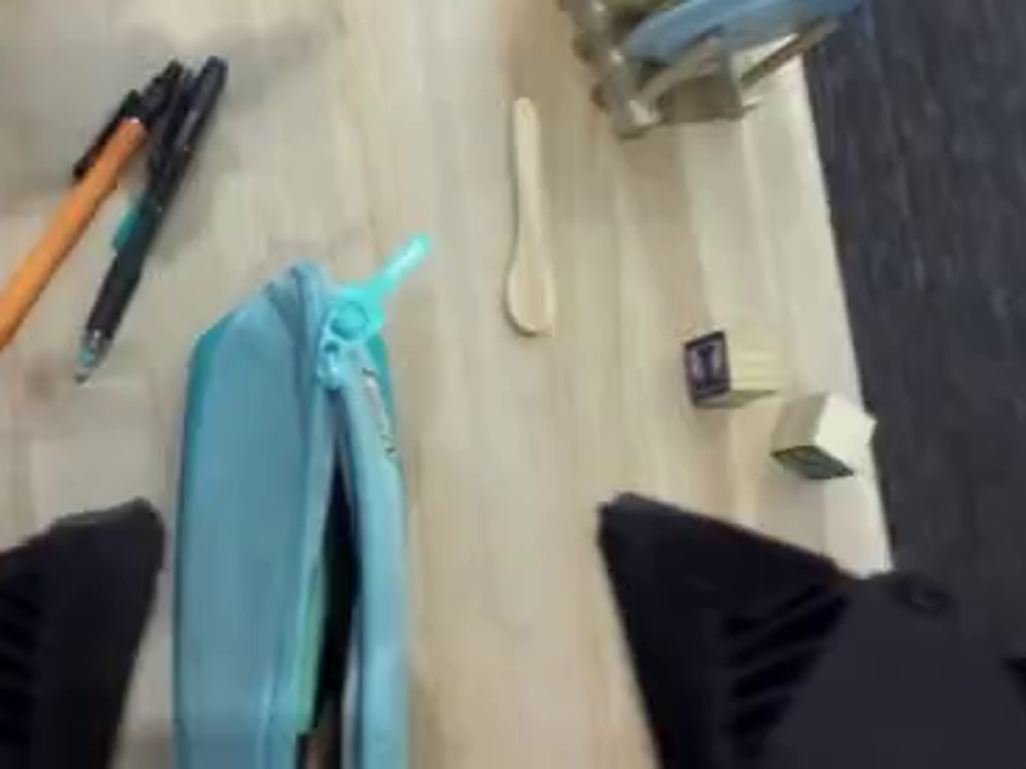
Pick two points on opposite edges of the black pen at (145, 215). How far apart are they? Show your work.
Actual size ≈ 14.4 cm
Edge pixels: (75, 375), (215, 56)
Size in the image = √((215 - 75)² + (375 - 56)²) = 348 px
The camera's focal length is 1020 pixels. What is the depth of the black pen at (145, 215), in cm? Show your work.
Distance = focal length × actual size / size in the image = 1020 × 14.4 / 348 = 42.2 cm
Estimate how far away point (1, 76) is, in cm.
39.4
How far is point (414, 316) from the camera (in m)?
0.440
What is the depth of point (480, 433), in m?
0.443
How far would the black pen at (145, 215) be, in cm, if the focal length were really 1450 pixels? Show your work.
Distance = focal length × actual size / size in the image = 1450 × 14.4 / 348 = 60.0 cm
